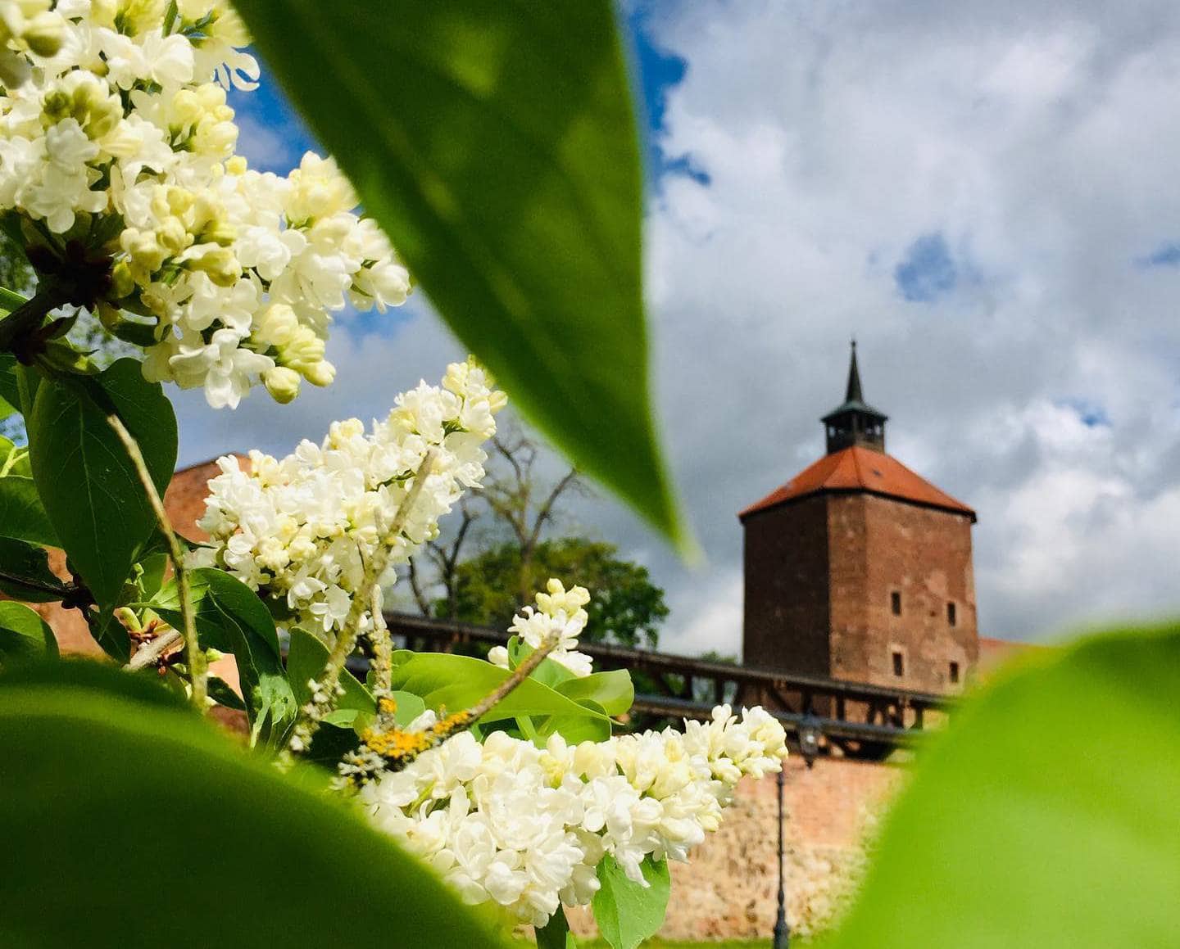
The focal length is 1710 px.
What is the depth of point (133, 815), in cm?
62.7
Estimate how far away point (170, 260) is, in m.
0.666
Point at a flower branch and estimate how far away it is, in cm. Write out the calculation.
Pixel: (177, 566)
Opposite edges: (115, 415), (203, 710)
Apparent size = √((203 − 115)² + (710 − 415)²) = 308 px
True size ≈ 12.0 cm
Depth = focal length × true size ÷ apparent size = 1710 × 12.0 ÷ 308 = 66.6 cm
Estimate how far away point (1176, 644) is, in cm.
62.6
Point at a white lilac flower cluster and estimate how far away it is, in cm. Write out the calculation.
Pixel: (569, 804)
Opposite edges: (381, 829), (778, 765)
Apparent size = √((778 − 381)² + (829 − 765)²) = 402 px
True size ≈ 16.0 cm
Depth = focal length × true size ÷ apparent size = 1710 × 16.0 ÷ 402 = 68.1 cm
